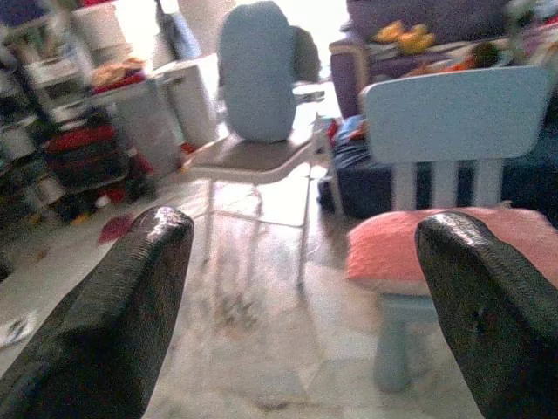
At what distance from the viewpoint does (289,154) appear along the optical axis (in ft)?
3.616

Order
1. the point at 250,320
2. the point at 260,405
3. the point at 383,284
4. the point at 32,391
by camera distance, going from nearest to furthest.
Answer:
the point at 32,391
the point at 383,284
the point at 260,405
the point at 250,320

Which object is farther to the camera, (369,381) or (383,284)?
(369,381)

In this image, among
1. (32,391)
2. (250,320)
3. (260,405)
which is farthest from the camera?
(250,320)

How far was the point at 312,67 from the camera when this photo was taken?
3.677 feet

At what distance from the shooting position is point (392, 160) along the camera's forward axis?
83.8 cm

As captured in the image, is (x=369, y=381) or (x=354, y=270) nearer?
(x=354, y=270)

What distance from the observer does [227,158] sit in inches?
45.31

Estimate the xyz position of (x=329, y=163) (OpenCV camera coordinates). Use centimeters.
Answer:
(18.1, -17.1, 135.1)

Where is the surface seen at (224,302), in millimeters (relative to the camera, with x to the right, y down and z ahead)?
(-188, 309, 1188)

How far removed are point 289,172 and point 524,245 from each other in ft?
1.986

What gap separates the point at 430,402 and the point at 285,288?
1.739 feet

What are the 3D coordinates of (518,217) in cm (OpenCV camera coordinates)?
(51.4, 1.9, 77.1)

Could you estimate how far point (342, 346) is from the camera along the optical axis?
98.5 centimetres

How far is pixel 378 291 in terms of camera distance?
706mm

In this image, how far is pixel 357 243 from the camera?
0.789 metres

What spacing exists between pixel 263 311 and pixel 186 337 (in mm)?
249

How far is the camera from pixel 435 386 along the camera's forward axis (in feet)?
2.836

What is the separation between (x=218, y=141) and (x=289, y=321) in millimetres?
675

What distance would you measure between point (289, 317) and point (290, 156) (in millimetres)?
490

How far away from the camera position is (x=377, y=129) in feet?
2.690

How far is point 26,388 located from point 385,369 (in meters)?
0.846

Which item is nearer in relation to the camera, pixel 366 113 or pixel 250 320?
pixel 366 113
